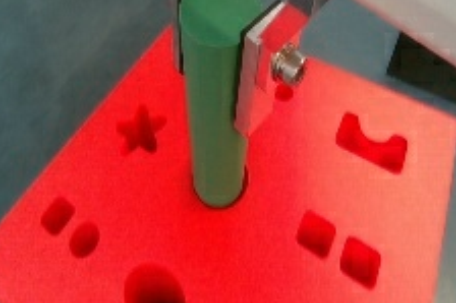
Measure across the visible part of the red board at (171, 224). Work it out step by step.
Physical size ~ 24.8 cm
Edges: (19, 201), (435, 265)
Size in the image = sqrt((435 - 19)**2 + (265 - 201)**2) = 421 px
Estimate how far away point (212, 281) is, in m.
0.173
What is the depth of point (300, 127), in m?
0.221
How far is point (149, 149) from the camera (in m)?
0.255
